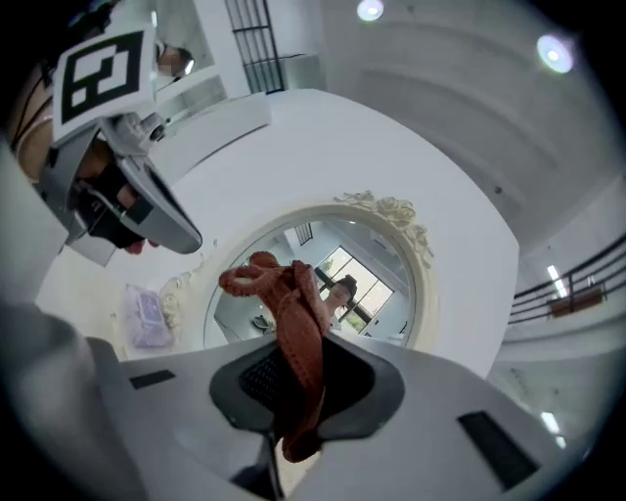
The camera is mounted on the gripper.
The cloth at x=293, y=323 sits 84 millimetres from the camera.
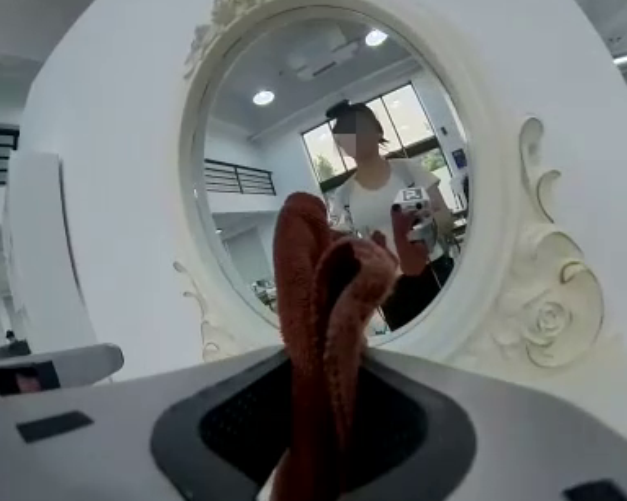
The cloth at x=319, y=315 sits 97 millimetres from the camera.
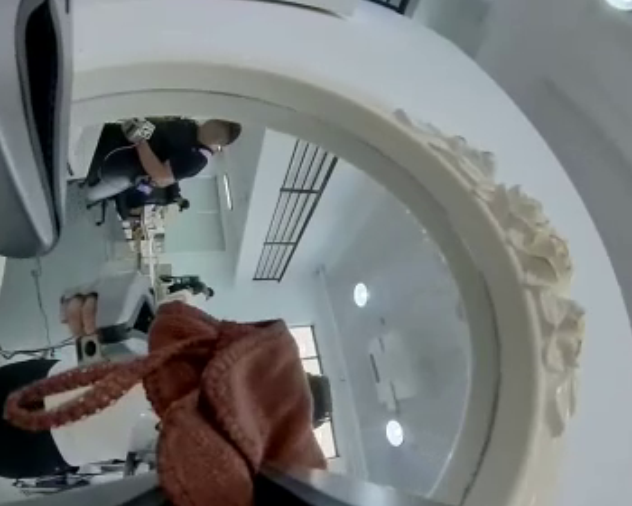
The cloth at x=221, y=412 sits 77 millimetres from the camera.
